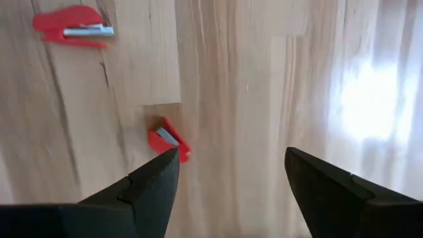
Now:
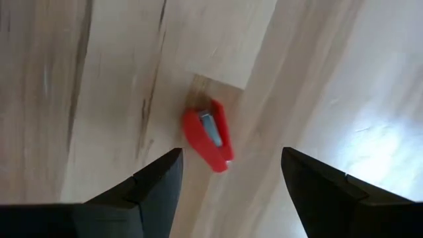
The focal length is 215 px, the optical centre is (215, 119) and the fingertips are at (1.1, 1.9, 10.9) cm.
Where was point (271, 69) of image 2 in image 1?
[192, 82]
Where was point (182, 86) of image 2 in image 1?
[139, 117]
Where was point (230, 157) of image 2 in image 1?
[188, 150]
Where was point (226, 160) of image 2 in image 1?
[186, 153]
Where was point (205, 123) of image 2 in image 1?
[162, 134]
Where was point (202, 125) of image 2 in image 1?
[161, 137]
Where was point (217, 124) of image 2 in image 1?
[170, 132]
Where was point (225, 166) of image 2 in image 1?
[187, 157]
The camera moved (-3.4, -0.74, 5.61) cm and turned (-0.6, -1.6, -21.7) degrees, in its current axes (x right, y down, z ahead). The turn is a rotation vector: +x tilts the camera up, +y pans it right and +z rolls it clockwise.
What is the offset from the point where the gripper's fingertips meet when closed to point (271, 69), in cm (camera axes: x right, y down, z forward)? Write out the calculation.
Match in image 1: (192, 82)
Lens distortion: small
With the camera's turn undone = (192, 82) rotated by (0.6, 1.6, 21.7) degrees = (214, 75)
Shift in x = 214 - 271 = -57 px
Pixels from centre = 214 - 215 = -1 px
Depth = (focal length · move right - pixels from centre · move ahead) / shift = (215 · (-3.4) - (-1) · 5.61) / (-57) = (-731 - (-5.61)) / (-57) = -725.39 / (-57) = 12.7 cm
Right of the camera = (x - centre x) · depth / focal length = (271 - 215) · 12.7 / 215 = 3.3 cm
Down from the camera = (y - centre y) · depth / focal length = (69 - 119) · 12.7 / 215 = -3.0 cm
From the fingertips = (right, down, depth) - fingertips = (3.3, -3.0, 12.7) - (1.1, 1.9, 10.9) = (2.2, -4.9, 1.8) cm
Between the fingers? no
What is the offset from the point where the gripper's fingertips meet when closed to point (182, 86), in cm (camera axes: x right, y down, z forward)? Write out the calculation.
Match in image 1: (139, 117)
Lens distortion: small
With the camera's turn undone = (139, 117) rotated by (0.6, 1.6, 21.7) degrees = (152, 88)
Shift in x = 152 - 182 = -30 px
Pixels from centre = 152 - 215 = -63 px
Depth = (focal length · move right - pixels from centre · move ahead) / shift = (215 · (-3.4) - (-63) · 5.61) / (-30) = (-731 - (-353.43)) / (-30) = -377.57 / (-30) = 12.6 cm
Right of the camera = (x - centre x) · depth / focal length = (182 - 215) · 12.6 / 215 = -1.9 cm
Down from the camera = (y - centre y) · depth / focal length = (86 - 119) · 12.6 / 215 = -1.9 cm
From the fingertips = (right, down, depth) - fingertips = (-1.9, -1.9, 12.6) - (1.1, 1.9, 10.9) = (-3.0, -3.8, 1.7) cm
Between the fingers? no
